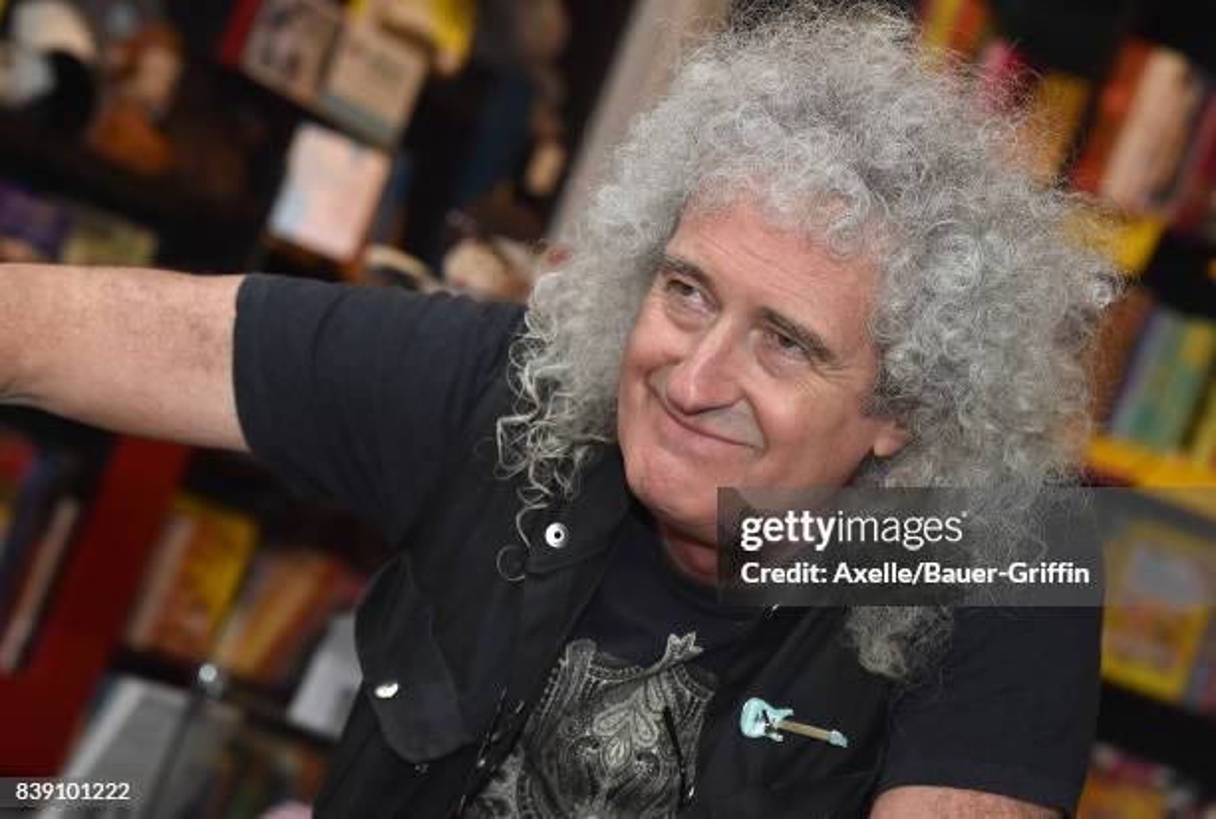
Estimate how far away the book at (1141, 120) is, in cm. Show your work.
Opposite edges: (1178, 54), (1120, 205)
Real size ≈ 32.2 cm
Apparent size = √((1178 − 1120)² + (205 − 54)²) = 162 px
Focal length ≈ 1540 px
Distance from the camera = focal length × real size ÷ apparent size = 1540 × 32.2 ÷ 162 = 306.1 cm
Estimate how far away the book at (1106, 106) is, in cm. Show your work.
Opposite edges: (1137, 39), (1080, 187)
Real size ≈ 31.9 cm
Apparent size = √((1137 − 1080)² + (187 − 39)²) = 159 px
Distance from the camera = focal length × real size ÷ apparent size = 1540 × 31.9 ÷ 159 = 309.0 cm
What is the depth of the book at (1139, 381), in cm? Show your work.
Opposite edges: (1172, 311), (1122, 439)
Real size ≈ 27.4 cm
Apparent size = √((1172 − 1122)² + (439 − 311)²) = 137 px
Distance from the camera = focal length × real size ÷ apparent size = 1540 × 27.4 ÷ 137 = 308.0 cm
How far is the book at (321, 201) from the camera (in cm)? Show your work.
Opposite edges: (347, 137), (306, 250)
Real size ≈ 22.1 cm
Apparent size = √((347 − 306)² + (250 − 137)²) = 120 px
Distance from the camera = focal length × real size ÷ apparent size = 1540 × 22.1 ÷ 120 = 283.6 cm
